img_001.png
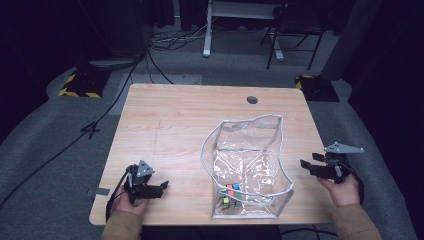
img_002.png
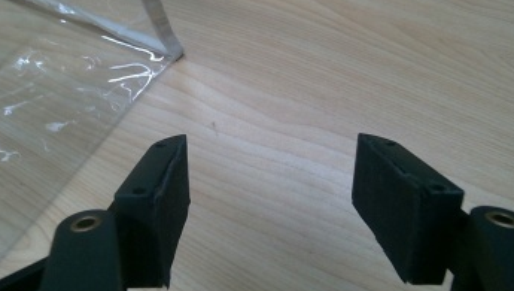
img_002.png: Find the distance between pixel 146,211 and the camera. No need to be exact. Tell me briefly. Somewhere near 0.07 m.
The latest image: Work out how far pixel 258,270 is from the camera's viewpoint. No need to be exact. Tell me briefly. 0.16 m, roughly.
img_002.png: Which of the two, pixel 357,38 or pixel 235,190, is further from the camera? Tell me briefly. Pixel 357,38, by depth.
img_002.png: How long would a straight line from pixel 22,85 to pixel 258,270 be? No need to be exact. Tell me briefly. About 0.20 m apart.
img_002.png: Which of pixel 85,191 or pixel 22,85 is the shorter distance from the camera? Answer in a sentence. That would be pixel 85,191.
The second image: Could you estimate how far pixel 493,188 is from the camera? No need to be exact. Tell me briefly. Roughly 0.18 m.
